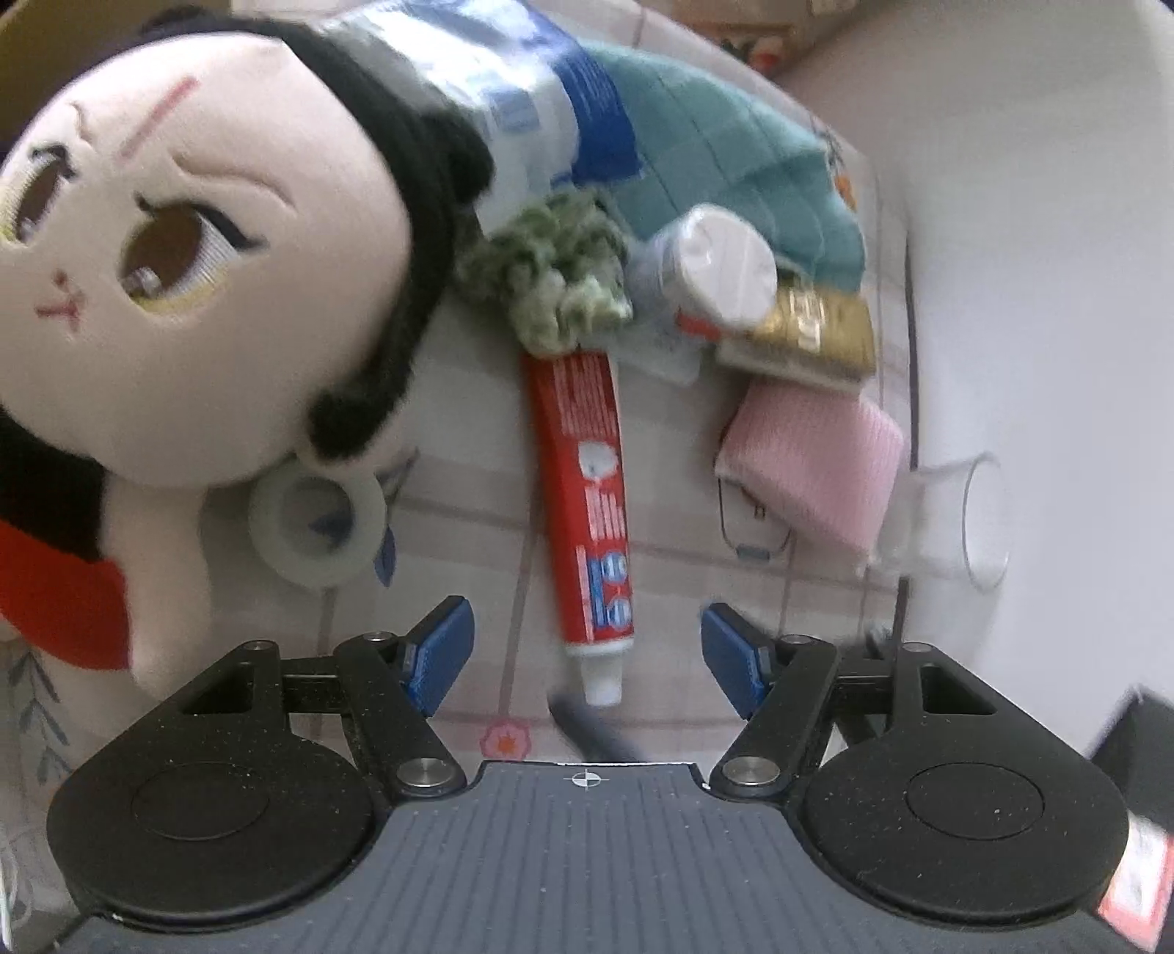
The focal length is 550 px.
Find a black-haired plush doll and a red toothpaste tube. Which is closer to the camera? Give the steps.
Black-haired plush doll: pixel (226, 220), depth ≈ 7.8 cm
Red toothpaste tube: pixel (572, 392), depth ≈ 20.1 cm
Compare the depths: 7.8 < 20.1
Answer: black-haired plush doll
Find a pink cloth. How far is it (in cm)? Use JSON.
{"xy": [821, 459], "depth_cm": 23.9}
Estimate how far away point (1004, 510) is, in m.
0.255
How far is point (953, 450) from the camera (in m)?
0.312
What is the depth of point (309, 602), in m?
0.168
